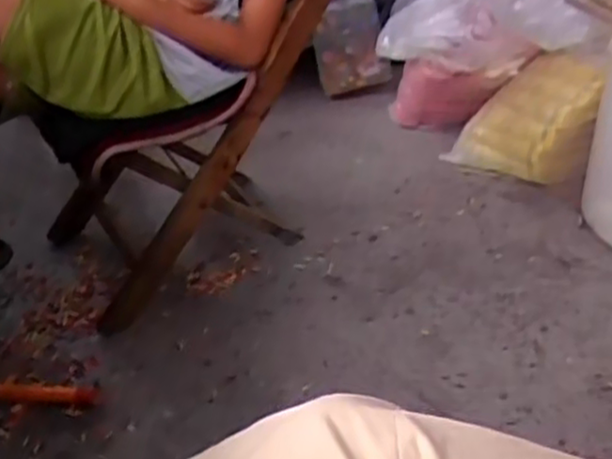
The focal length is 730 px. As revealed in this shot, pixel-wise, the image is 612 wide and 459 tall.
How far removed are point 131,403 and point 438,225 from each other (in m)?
0.657

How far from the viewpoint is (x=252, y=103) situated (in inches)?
43.48

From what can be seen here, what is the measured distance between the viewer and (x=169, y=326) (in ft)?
4.139

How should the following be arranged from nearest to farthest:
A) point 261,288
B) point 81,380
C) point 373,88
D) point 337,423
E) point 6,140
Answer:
point 337,423
point 81,380
point 261,288
point 6,140
point 373,88

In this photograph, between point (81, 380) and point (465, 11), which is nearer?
point (81, 380)

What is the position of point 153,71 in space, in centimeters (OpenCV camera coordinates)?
(-22.9, -23.7, 110.3)

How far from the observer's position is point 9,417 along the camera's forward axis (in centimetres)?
112.5

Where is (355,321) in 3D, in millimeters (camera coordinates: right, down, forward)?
(87, 159, 1259)

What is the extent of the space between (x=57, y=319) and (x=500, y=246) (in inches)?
32.46

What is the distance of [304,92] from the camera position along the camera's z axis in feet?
5.485

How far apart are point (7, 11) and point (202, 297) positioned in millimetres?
566

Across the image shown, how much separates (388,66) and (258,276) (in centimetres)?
63.7

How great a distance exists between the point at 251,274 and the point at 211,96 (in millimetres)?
385

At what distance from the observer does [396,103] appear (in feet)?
5.344

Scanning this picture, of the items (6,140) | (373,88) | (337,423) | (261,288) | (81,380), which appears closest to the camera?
(337,423)

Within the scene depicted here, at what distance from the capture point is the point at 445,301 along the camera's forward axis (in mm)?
1296

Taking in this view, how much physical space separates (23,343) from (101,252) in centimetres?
24.1

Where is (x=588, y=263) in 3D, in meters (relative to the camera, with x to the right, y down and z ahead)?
(0.543, 0.066, 1.374)

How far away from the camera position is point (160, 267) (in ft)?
4.395

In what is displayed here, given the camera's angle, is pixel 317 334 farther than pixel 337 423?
Yes

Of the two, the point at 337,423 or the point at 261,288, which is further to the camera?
the point at 261,288

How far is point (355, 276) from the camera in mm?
1318

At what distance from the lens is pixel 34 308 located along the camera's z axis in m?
1.303
